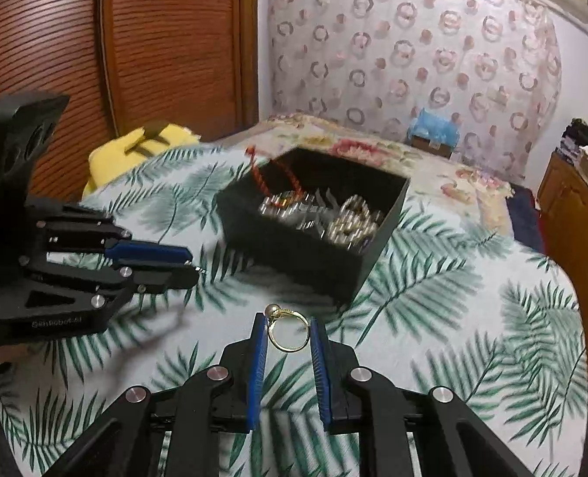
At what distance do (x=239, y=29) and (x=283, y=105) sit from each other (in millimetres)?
1163

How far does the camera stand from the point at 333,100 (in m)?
1.945

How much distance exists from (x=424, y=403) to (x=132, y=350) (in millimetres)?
188

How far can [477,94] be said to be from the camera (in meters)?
1.366

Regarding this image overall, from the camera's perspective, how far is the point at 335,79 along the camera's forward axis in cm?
183.1

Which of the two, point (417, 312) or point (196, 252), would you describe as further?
point (196, 252)

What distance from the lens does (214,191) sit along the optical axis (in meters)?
0.322

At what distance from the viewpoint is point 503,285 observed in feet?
0.668

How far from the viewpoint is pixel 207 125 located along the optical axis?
3.763 ft

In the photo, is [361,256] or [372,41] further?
[372,41]

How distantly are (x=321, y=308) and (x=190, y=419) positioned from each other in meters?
0.148

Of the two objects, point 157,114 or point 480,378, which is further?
point 157,114

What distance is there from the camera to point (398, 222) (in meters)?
0.273

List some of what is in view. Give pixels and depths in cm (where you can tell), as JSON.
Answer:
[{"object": "gold ring", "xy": [288, 333]}, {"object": "black open box", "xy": [312, 263], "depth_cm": 18.7}]

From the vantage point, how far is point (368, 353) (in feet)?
0.535

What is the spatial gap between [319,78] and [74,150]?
72.41 inches

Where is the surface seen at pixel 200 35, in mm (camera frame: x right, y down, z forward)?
(-396, -895, 863)

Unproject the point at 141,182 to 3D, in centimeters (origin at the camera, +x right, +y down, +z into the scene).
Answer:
(-23.0, -8.8, 35.4)
